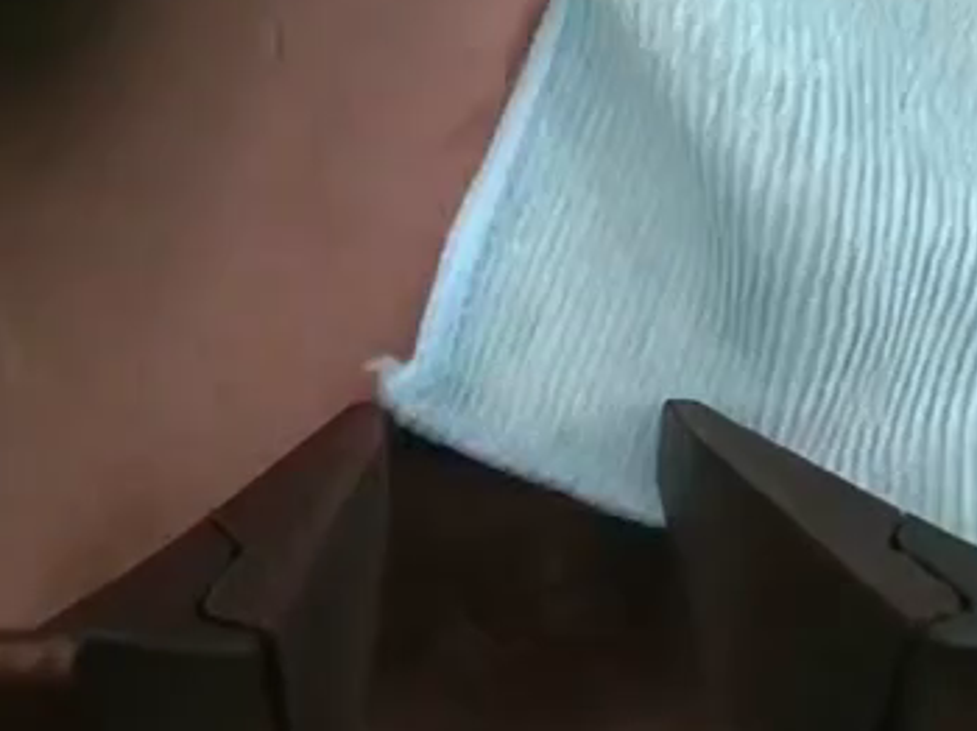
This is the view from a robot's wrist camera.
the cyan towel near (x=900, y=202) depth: 11 centimetres
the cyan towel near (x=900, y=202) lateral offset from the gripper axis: right 5 centimetres
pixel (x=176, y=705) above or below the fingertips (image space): below
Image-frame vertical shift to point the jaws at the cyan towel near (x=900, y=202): up
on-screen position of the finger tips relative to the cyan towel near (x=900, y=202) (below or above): below
